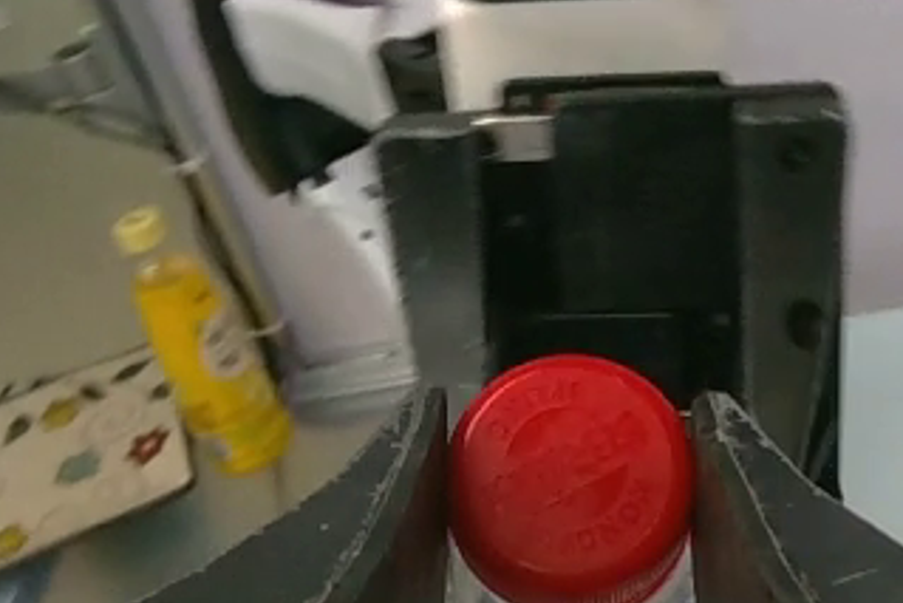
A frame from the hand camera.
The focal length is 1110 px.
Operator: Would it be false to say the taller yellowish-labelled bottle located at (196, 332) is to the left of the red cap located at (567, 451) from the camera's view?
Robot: no
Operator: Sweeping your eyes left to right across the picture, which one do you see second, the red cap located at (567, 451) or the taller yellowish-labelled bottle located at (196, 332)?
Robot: the red cap
